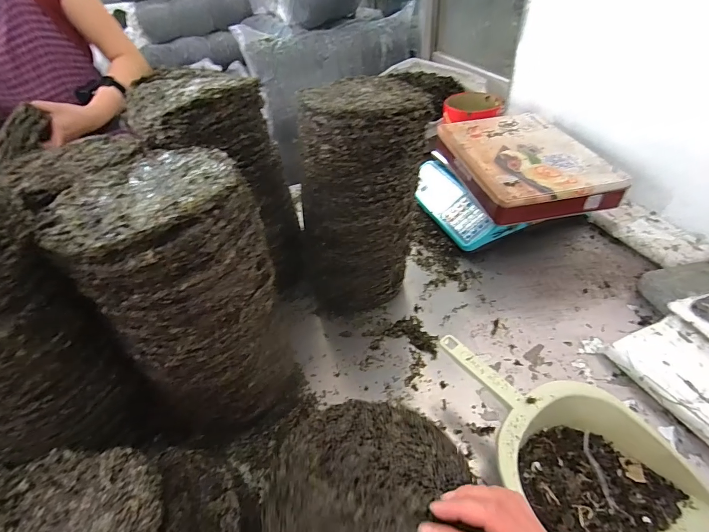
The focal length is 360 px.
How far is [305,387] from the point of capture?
0.600 meters

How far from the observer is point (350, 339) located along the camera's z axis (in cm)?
67.6

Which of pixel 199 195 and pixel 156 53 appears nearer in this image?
pixel 199 195

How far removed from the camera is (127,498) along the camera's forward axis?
32.8 centimetres

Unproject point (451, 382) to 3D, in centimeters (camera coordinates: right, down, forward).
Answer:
(16.0, 19.2, 59.4)

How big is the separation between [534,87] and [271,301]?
3.731 feet

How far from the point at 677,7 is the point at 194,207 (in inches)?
44.28

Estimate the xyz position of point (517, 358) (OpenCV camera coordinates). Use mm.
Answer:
(282, 159, 621)

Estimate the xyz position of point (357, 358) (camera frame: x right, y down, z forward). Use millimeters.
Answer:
(5, 165, 639)

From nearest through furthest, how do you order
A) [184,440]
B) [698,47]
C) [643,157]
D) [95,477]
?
[95,477]
[184,440]
[698,47]
[643,157]

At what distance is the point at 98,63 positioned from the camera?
89.8cm

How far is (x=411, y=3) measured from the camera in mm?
1651

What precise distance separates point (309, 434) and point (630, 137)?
109.0 cm

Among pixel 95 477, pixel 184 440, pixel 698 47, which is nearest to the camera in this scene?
pixel 95 477

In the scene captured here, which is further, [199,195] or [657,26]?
[657,26]

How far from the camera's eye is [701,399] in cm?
51.9

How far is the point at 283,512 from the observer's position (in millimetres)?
306

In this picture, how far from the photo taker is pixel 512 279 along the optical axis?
0.766 meters

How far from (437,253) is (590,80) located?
27.93 inches

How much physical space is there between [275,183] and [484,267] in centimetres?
47.8

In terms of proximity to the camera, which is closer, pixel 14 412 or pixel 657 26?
pixel 14 412

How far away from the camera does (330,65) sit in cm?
164.5

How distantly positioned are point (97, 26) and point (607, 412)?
125.4cm
